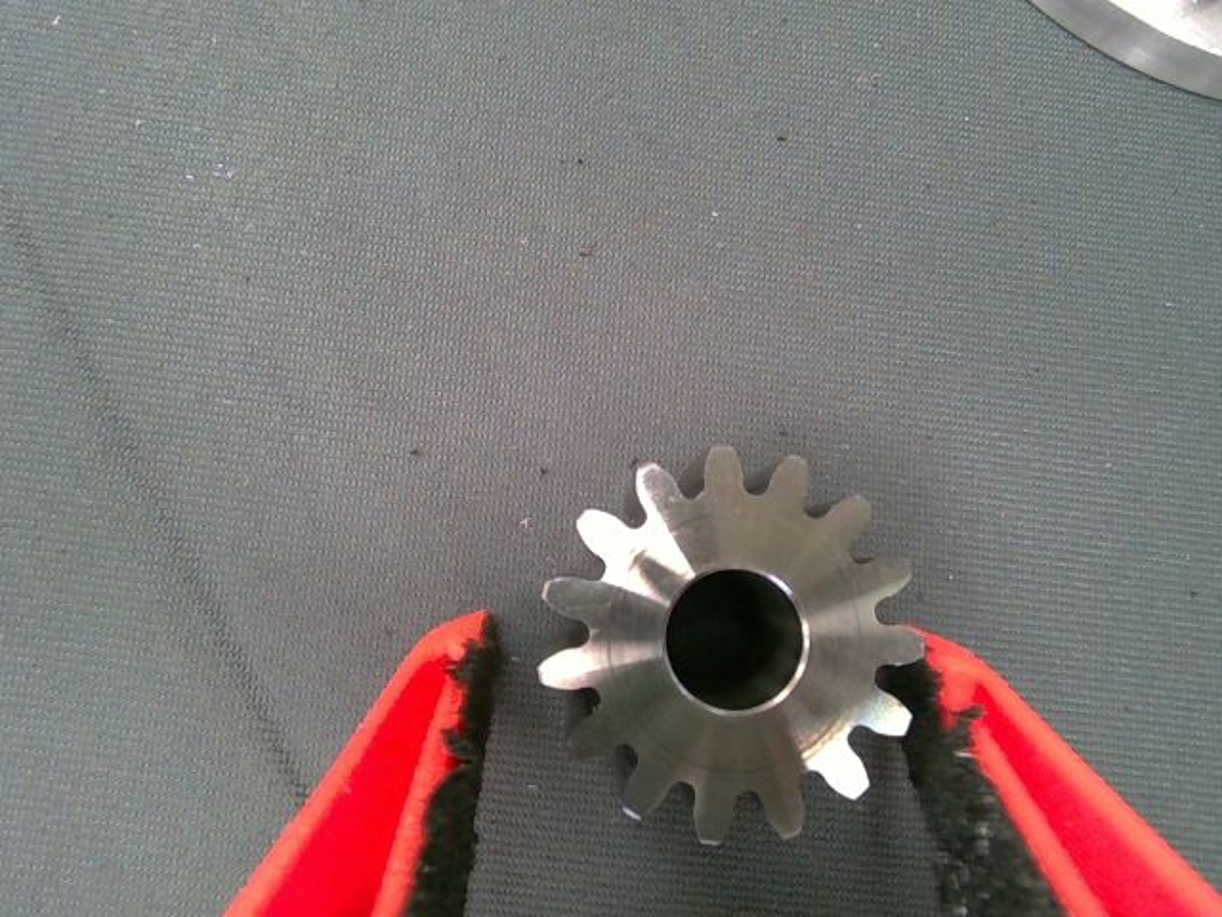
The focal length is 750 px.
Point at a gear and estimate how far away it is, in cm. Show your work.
Pixel: (736, 648)
Endpoints: (571, 746), (856, 562)
Apparent size = √((856 − 571)² + (746 − 562)²) = 339 px
True size ≈ 4.1 cm
Depth = focal length × true size ÷ apparent size = 750 × 4.1 ÷ 339 = 9.1 cm
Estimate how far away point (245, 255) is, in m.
0.107
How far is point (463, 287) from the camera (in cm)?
10.9
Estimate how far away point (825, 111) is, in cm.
11.5
